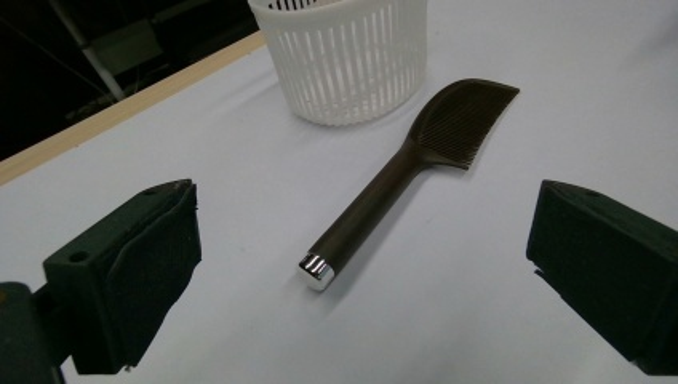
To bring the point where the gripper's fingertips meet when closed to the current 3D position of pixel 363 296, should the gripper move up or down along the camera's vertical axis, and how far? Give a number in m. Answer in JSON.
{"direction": "down", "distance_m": 0.045}

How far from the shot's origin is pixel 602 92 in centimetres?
24.9

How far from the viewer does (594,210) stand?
0.07 m

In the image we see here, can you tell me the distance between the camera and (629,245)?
0.206ft

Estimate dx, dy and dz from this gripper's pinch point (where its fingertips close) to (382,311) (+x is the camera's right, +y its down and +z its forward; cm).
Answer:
(1.1, 5.0, 5.0)

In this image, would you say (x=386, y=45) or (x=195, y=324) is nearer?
(x=195, y=324)

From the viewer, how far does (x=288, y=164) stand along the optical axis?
0.25 m

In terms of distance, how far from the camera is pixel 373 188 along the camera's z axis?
0.652ft

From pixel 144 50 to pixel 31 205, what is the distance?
4.650ft

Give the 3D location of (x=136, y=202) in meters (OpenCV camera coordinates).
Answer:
(-0.047, 0.003, 0.080)

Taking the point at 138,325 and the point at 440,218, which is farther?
the point at 440,218

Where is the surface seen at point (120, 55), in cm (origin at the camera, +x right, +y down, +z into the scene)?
(-86.5, -54.3, 137.0)

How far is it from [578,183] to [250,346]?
19.7 cm

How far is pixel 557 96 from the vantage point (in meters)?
0.25

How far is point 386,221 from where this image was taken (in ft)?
0.65

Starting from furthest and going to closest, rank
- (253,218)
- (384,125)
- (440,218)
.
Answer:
(384,125), (253,218), (440,218)

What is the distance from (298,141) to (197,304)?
0.14 meters

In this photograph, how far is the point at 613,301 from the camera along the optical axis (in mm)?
67

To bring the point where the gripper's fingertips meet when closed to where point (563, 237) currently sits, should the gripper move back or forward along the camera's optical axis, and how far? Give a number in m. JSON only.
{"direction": "back", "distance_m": 0.034}

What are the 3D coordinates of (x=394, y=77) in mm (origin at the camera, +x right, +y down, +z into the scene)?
(41, -82, 250)

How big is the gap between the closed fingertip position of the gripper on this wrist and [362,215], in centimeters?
7.5

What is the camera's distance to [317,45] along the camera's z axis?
0.711ft

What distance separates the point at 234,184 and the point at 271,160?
3.2 cm

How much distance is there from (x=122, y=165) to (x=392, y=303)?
0.811 feet

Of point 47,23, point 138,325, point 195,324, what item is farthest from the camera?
point 47,23

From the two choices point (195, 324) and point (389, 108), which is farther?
point (389, 108)
